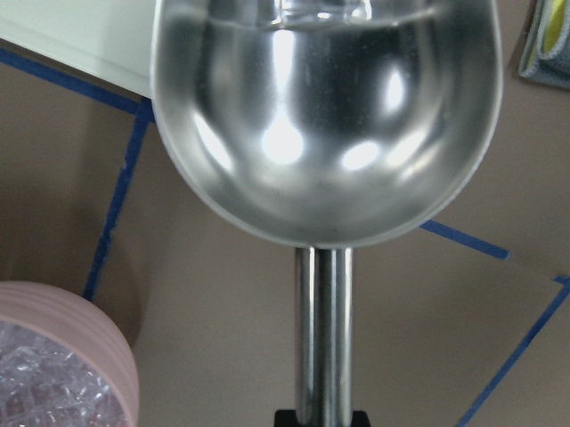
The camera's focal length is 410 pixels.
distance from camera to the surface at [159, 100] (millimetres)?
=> 125
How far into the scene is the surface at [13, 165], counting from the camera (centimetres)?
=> 31.3
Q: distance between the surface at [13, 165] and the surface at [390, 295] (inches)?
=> 12.8
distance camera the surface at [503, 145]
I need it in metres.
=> 0.322
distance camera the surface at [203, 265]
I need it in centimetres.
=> 35.0
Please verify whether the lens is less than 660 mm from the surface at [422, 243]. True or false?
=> True.
